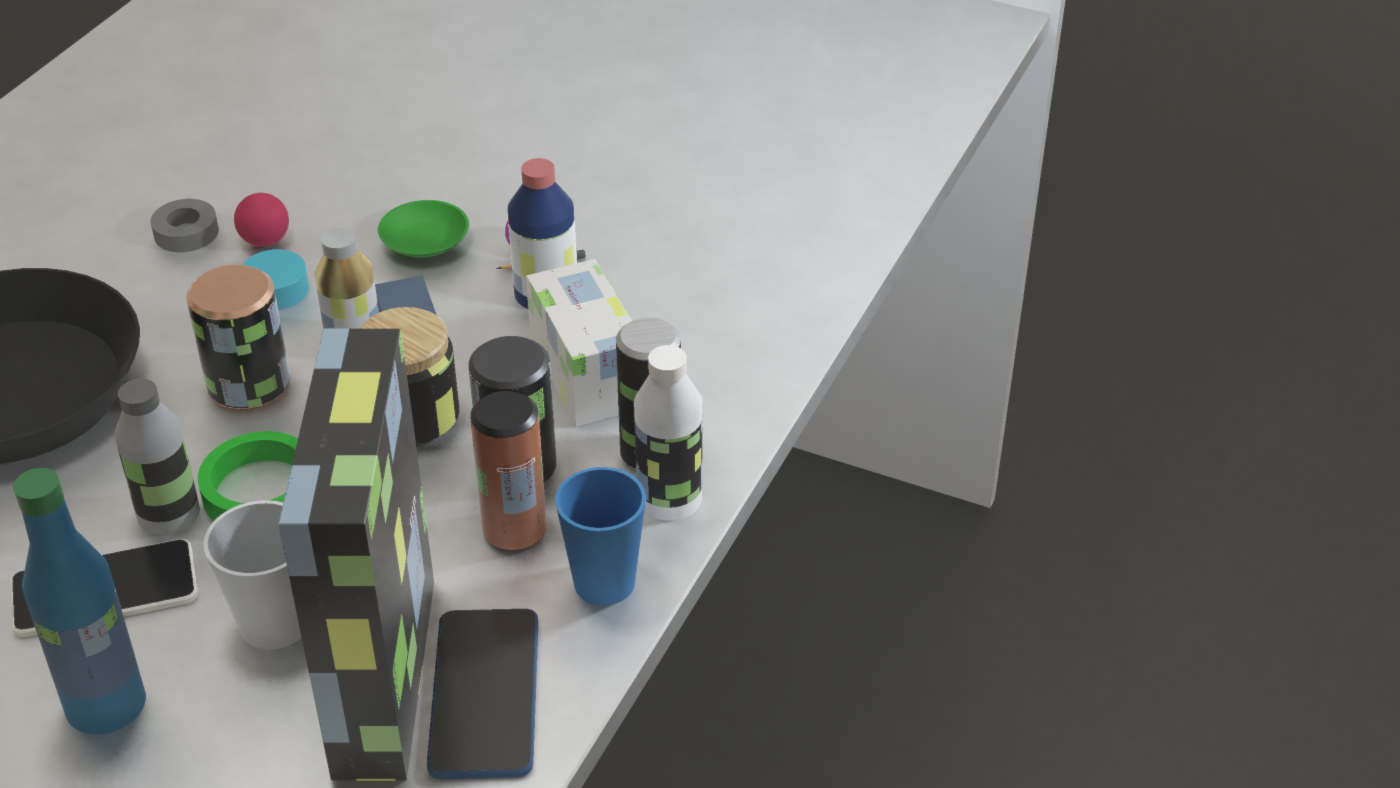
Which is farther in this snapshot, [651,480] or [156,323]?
[156,323]

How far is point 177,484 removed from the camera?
61.80 inches

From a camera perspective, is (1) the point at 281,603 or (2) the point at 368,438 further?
(1) the point at 281,603

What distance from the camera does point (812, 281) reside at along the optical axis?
1.847 meters

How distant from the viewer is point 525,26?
86.43 inches

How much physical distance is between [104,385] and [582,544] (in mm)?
519

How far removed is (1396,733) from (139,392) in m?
1.659

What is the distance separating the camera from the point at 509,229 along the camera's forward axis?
177.6cm

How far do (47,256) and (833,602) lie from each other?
1.165 m

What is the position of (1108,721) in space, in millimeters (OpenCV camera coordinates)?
(517, 414, 2454)

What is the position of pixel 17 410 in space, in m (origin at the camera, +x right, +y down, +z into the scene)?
(-0.599, 0.014, 1.704)

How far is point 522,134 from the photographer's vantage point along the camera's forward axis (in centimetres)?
203.3

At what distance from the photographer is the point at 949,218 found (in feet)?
8.060

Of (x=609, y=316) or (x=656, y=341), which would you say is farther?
(x=609, y=316)

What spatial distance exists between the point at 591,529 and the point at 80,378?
1.823 ft

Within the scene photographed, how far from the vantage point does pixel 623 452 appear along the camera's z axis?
1648 millimetres

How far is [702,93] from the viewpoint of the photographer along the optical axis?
6.863ft

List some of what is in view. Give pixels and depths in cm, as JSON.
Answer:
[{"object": "ball", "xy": [261, 219], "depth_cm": 185.2}, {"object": "box", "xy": [578, 336], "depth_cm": 166.4}]
